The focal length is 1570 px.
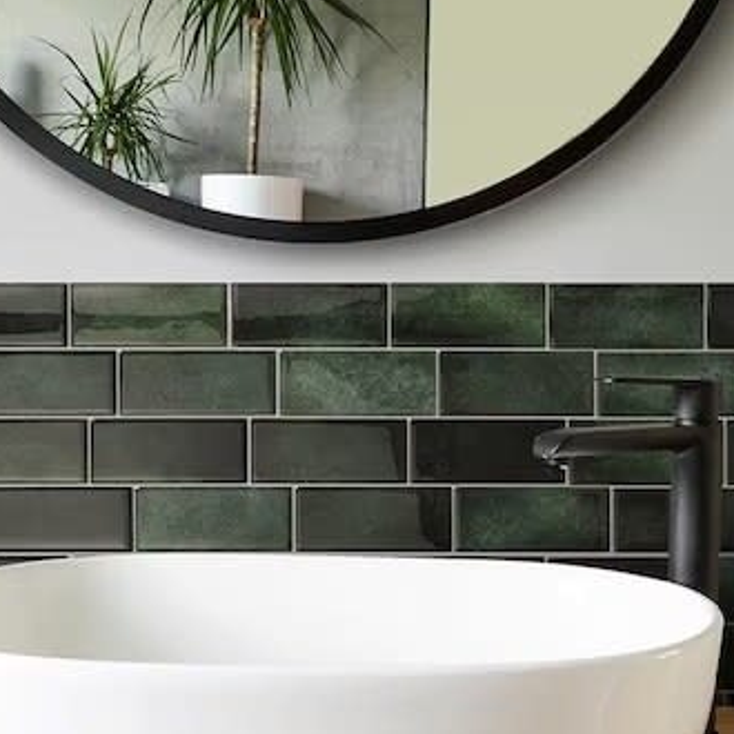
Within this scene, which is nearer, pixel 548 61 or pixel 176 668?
pixel 176 668

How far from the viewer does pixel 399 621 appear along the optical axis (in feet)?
4.70

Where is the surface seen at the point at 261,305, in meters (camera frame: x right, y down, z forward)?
(-0.10, -0.06, 1.57)

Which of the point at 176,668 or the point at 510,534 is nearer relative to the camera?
the point at 176,668

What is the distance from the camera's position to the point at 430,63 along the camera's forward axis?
157 centimetres

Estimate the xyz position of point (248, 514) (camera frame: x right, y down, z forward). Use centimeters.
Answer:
(-12, 15, 156)

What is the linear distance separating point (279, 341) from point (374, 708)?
0.68 meters

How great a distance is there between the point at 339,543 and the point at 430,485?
11 cm

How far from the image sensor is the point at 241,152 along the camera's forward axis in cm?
155

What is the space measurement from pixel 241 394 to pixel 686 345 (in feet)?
1.46

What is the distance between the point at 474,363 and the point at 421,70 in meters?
0.29

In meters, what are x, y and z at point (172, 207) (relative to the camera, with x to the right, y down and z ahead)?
(-0.19, -0.15, 1.54)

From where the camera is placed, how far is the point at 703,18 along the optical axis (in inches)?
62.3

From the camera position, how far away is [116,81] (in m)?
1.55

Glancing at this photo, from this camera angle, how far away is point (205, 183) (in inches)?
60.8

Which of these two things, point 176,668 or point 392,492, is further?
point 392,492

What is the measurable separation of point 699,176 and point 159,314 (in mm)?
550

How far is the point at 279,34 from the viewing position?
5.11 ft

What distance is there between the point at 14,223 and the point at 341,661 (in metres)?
0.54

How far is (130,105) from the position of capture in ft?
5.08

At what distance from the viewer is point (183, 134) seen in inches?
61.0
